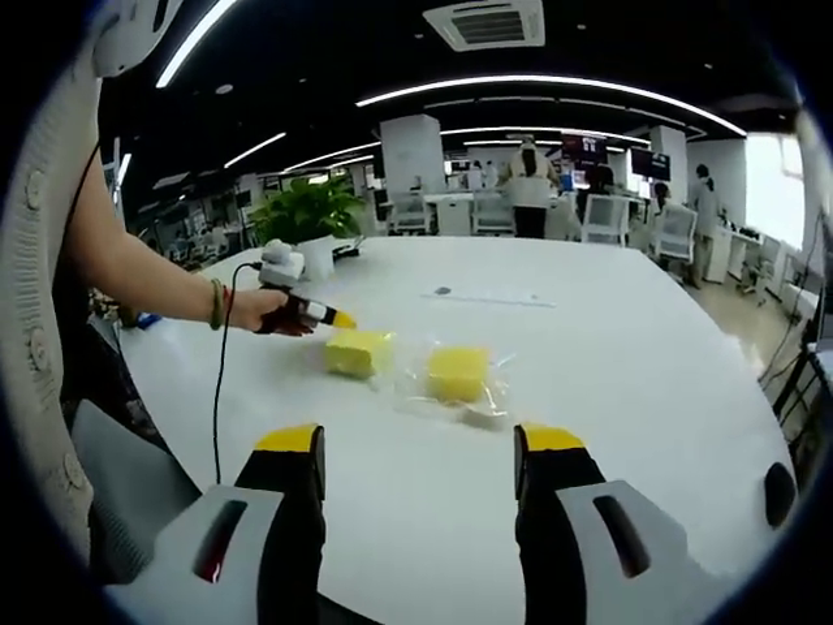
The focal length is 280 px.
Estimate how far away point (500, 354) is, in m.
0.408
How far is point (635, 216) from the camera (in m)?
2.550
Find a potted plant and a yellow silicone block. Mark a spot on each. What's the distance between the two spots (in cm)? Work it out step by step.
Potted plant: at (302, 215), depth ≈ 69.9 cm
Yellow silicone block: at (458, 370), depth ≈ 33.2 cm
Gap across the image ≈ 50.7 cm
Depth gap = 69.9 − 33.2 = 36.7 cm
Distance = √(gap across the image² + depth gap²) = √(50.7² + 36.7²) = 62.6 cm
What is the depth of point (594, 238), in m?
2.167
